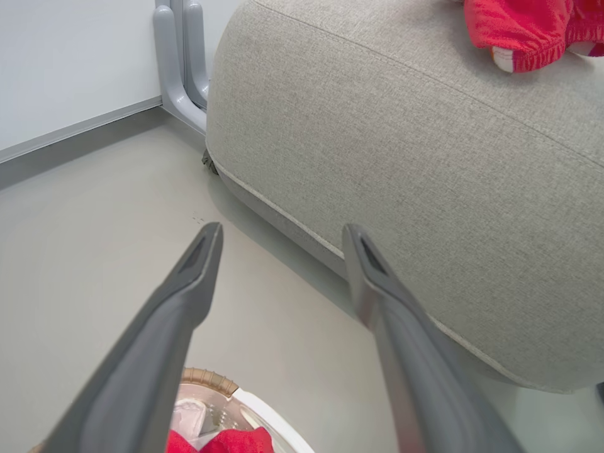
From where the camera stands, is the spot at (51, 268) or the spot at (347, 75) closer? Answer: the spot at (347, 75)
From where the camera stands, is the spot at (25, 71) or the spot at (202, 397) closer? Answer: the spot at (202, 397)
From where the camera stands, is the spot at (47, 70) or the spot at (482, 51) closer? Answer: the spot at (482, 51)
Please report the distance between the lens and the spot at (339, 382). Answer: ~40.1 centimetres
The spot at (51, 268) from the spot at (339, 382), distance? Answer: ~41.7 centimetres
